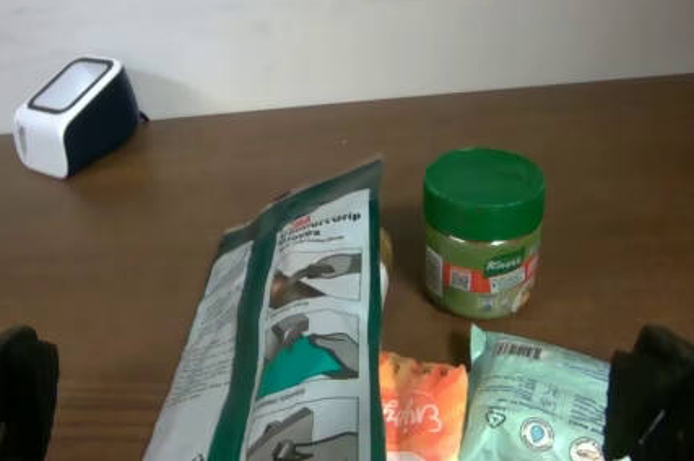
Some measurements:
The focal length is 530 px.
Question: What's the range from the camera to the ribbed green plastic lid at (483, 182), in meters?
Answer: 0.287 m

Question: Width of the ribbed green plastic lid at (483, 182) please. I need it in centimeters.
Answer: 6.1 cm

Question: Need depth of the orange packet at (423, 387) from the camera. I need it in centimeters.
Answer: 24.3 cm

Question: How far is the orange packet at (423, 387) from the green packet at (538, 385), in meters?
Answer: 0.050 m

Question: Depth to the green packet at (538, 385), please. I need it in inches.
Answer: 9.1 in

